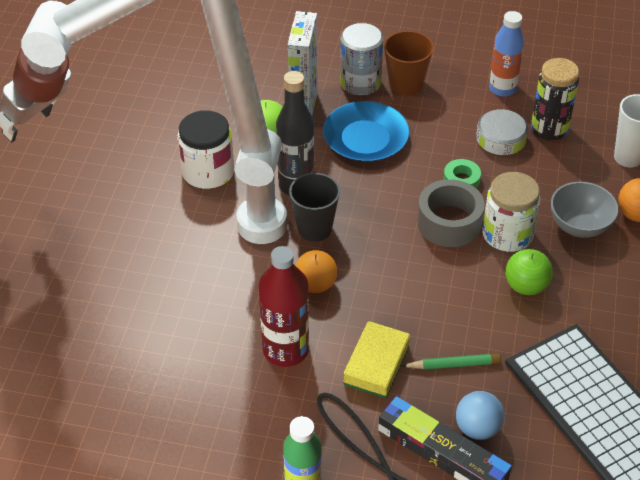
Depth of the plate at pixel [366, 130] from the viewer?
Answer:
approx. 2.11 m
camera-to-can at pixel [502, 132] minus camera-to-ball at pixel [480, 415]?
Answer:
approx. 0.40 m
How much farther from the camera is point [439, 57] than point [586, 268]?
Answer:
approx. 0.34 m
What depth does the camera see point [341, 184] at?
Answer:
approx. 2.03 m
